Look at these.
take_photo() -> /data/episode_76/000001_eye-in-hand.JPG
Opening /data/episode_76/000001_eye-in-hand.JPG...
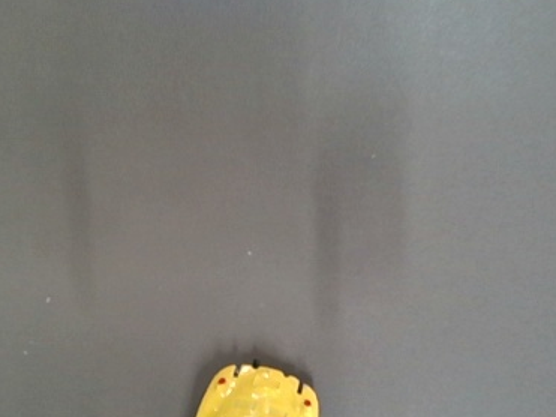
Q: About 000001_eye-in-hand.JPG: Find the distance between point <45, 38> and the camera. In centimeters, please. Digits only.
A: 22.8
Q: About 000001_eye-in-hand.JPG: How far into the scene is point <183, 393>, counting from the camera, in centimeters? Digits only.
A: 22.8
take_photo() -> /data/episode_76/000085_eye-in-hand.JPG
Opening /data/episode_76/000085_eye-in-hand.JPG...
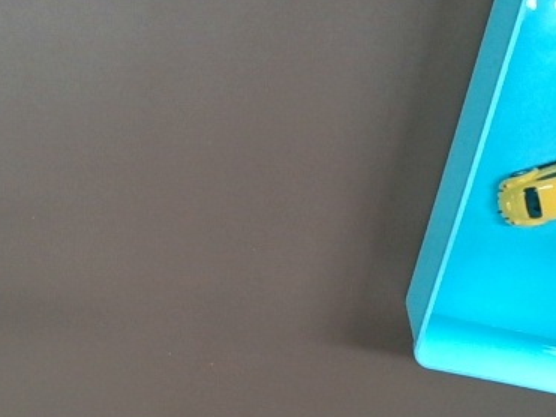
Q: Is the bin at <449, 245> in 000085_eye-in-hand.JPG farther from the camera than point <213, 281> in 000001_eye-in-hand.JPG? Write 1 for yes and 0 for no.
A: 1
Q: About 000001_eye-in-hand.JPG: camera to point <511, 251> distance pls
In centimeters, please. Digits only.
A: 21.6
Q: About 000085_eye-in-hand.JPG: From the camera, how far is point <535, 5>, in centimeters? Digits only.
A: 48.6
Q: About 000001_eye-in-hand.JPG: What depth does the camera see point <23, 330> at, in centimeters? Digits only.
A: 23.2
